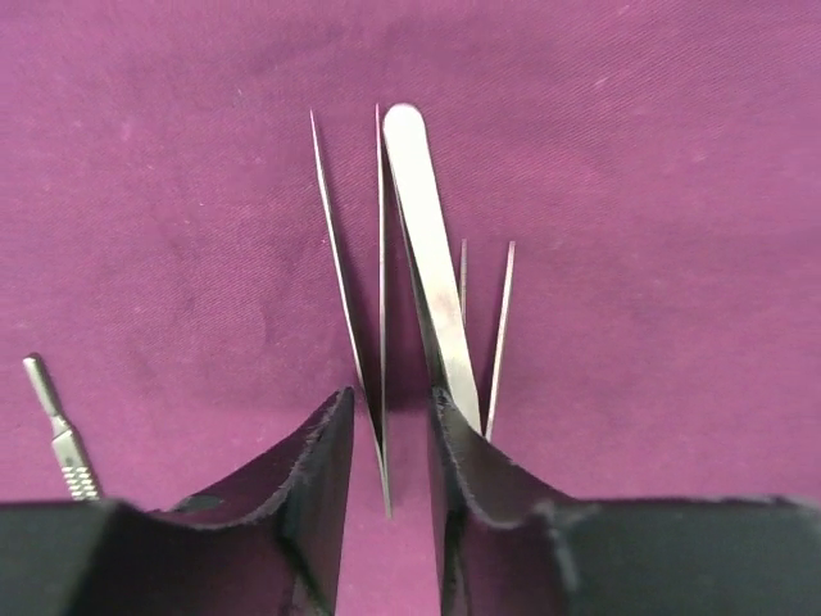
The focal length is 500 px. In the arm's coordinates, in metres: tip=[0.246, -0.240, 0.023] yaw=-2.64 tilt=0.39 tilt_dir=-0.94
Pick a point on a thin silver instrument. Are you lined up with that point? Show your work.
Thin silver instrument: pixel (81, 481)
Where the gripper would land: (392, 384)
Error right in the image ≈ -0.114 m
Error up in the image ≈ -0.047 m
Image right, in the arm's axes = (cos(yaw), sin(yaw)) = (cos(-2.64), sin(-2.64)) = (-0.877, -0.481)
Image up, in the arm's axes = (-sin(yaw), cos(yaw)) = (0.481, -0.877)
Move = error right × image right + error up × image up = -0.114 × (-0.877, -0.481) + (-0.047) × (0.481, -0.877) = (0.077, 0.096) m
Target = tip + move = (0.246, -0.240) + (0.077, 0.096) = (0.323, -0.144) m
Length of the move = √(0.077² + 0.096²) = 0.123 m
Lined up (within 0.02 m)? 0.123 ≥ 0.02, so no
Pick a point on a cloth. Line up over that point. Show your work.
Cloth: pixel (634, 140)
Where the gripper would land: (392, 384)
Error right in the image ≈ 0.059 m
Error up in the image ≈ 0.072 m
Image right, in the arm's axes = (cos(yaw), sin(yaw)) = (cos(-2.64), sin(-2.64)) = (-0.877, -0.481)
Image up, in the arm's axes = (-sin(yaw), cos(yaw)) = (0.481, -0.877)
Move = error right × image right + error up × image up = 0.059 × (-0.877, -0.481) + 0.072 × (0.481, -0.877) = (-0.017, -0.092) m
Target = tip + move = (0.246, -0.240) + (-0.017, -0.092) = (0.229, -0.332) m
Length of the move = √((-0.017)² + (-0.092)²) = 0.094 m
Lined up already (within 0.02 m)? 0.094 ≥ 0.02, so no
